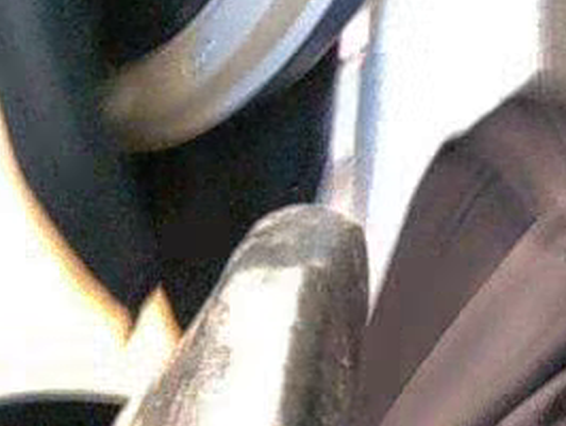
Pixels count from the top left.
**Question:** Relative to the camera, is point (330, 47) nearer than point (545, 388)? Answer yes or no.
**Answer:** No

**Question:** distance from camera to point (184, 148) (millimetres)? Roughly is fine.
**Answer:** I'd say 401 millimetres.

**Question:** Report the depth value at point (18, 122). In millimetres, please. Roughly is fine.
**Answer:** 329 millimetres, roughly.

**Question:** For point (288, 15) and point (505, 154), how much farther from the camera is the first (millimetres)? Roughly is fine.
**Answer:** That's about 96 millimetres.

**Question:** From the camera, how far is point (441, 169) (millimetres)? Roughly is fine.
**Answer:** 264 millimetres or so.

